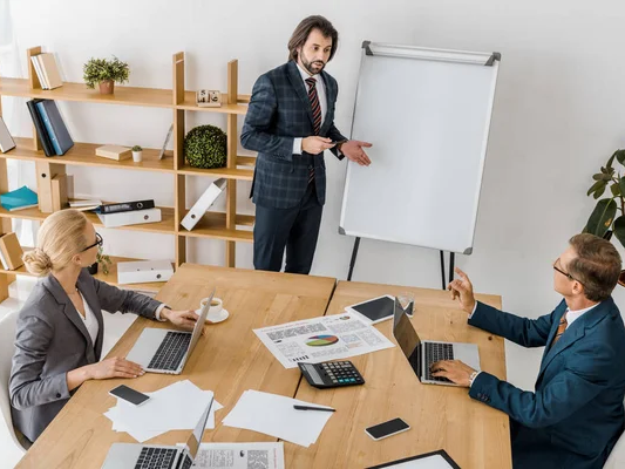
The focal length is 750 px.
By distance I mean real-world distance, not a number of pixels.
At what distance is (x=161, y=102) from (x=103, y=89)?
1.22 ft

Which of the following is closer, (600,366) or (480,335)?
(600,366)

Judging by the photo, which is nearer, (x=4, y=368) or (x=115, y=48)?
(x=4, y=368)

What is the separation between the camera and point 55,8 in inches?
172

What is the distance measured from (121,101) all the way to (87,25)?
0.62 m

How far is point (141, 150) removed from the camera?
4384mm

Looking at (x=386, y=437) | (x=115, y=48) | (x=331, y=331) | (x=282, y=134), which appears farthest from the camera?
(x=115, y=48)

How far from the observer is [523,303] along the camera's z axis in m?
4.56

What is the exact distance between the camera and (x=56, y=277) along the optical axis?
8.54ft

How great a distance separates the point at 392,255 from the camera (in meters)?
4.66

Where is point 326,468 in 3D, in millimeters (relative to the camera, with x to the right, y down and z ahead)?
(40, 664, 2123)

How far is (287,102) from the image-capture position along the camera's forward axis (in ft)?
12.0

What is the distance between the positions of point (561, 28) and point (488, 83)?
56cm

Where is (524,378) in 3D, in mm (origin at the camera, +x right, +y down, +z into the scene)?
(1187, 803, 4173)

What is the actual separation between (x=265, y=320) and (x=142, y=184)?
2108 mm

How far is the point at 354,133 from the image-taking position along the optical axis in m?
4.07

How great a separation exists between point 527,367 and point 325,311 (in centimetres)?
175

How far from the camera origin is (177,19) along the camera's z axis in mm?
4329

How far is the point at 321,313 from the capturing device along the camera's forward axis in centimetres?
299

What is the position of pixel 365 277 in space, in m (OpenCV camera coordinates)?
(0.33, 0.27, 4.74)

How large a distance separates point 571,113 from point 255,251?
192 centimetres

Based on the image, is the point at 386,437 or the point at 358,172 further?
the point at 358,172

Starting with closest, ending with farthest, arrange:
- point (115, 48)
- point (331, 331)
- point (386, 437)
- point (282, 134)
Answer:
1. point (386, 437)
2. point (331, 331)
3. point (282, 134)
4. point (115, 48)
